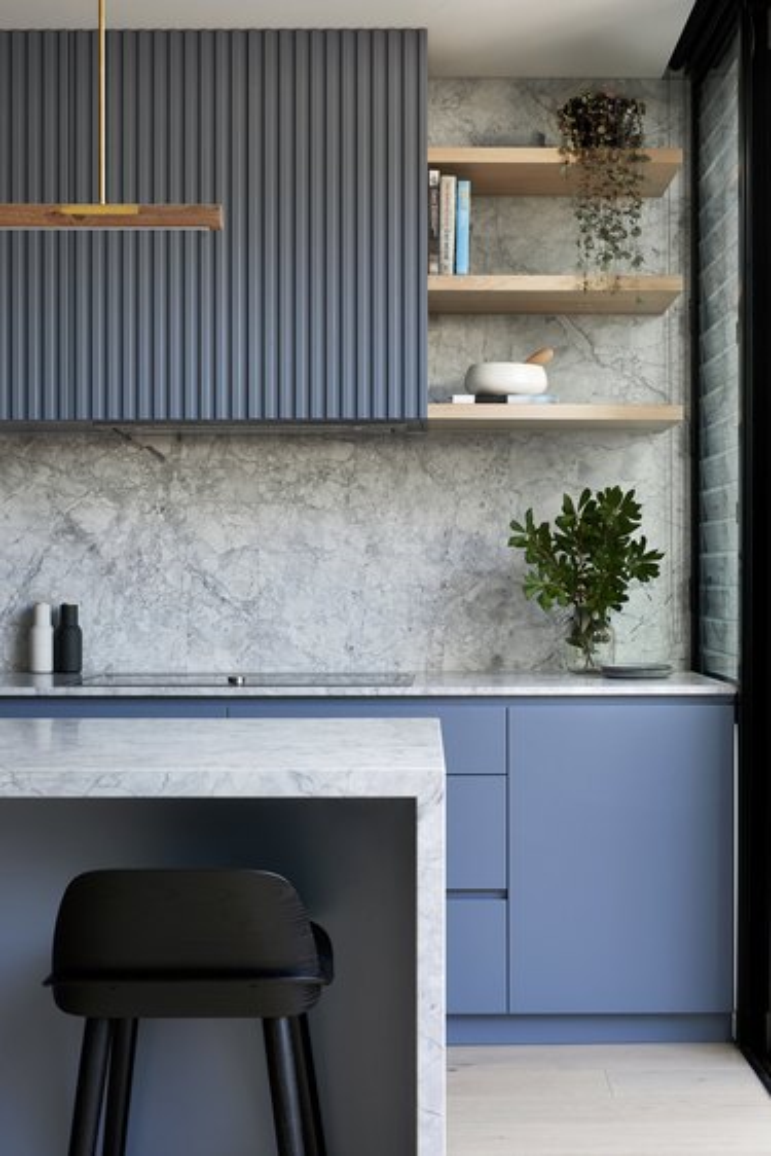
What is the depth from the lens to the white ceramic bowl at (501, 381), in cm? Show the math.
Edges: (465, 379), (547, 379)
True span across the view: about 23.1 cm
Span in pixels = 547 - 465 = 82 px
Focal length: about 1350 px
Distance from the camera = focal length * true span / span in pixels = 1350 * 23.1 / 82 = 380.3 cm
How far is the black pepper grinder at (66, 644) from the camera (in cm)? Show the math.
Edges: (68, 603), (68, 676)
True span across the view: about 21.6 cm
Span in pixels = 676 - 603 = 73 px
Distance from the camera = focal length * true span / span in pixels = 1350 * 21.6 / 73 = 399.5 cm
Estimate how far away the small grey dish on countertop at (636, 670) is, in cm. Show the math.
Edges: (601, 671), (672, 671)
True span across the view: about 19.5 cm
Span in pixels = 672 - 601 = 71 px
Distance from the camera = focal length * true span / span in pixels = 1350 * 19.5 / 71 = 370.8 cm
